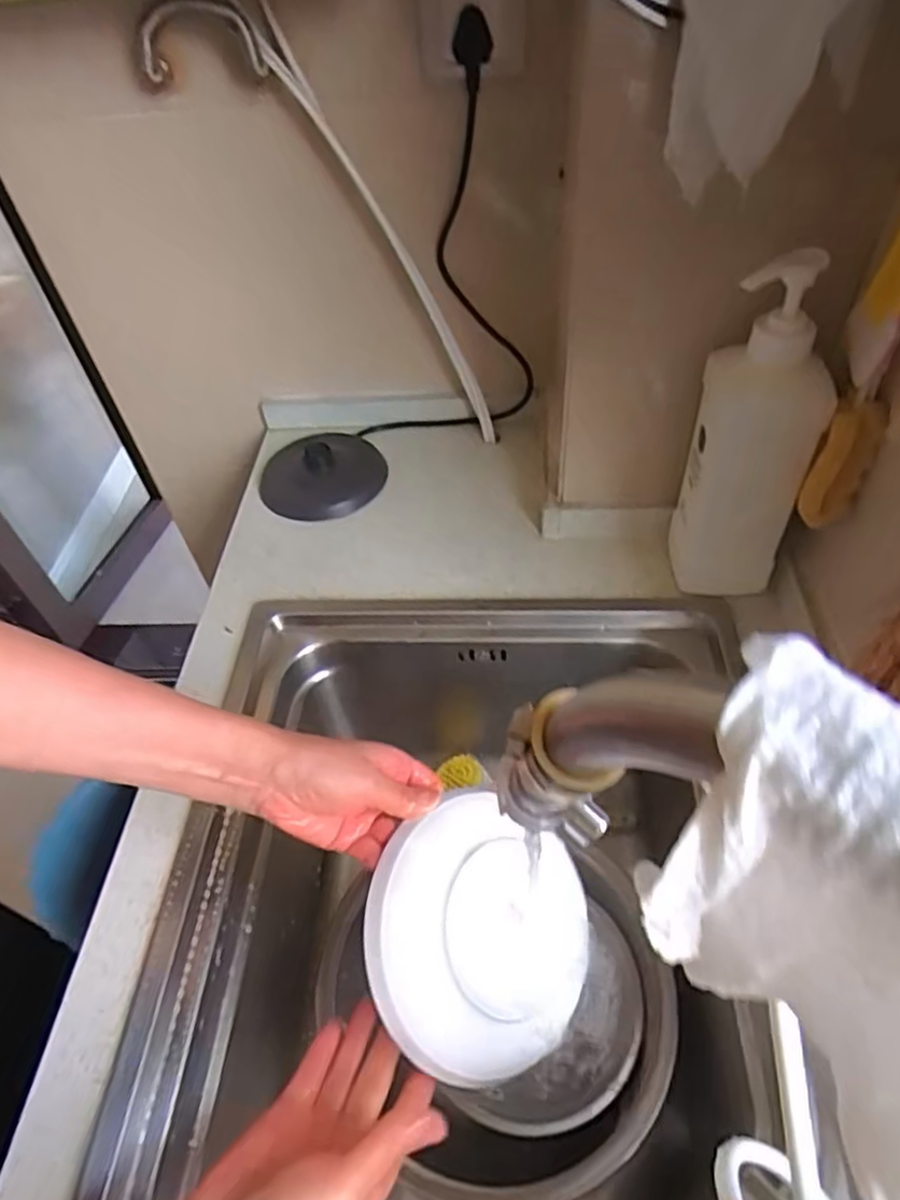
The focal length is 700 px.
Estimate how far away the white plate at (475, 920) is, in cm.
43.5
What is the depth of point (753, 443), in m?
0.504
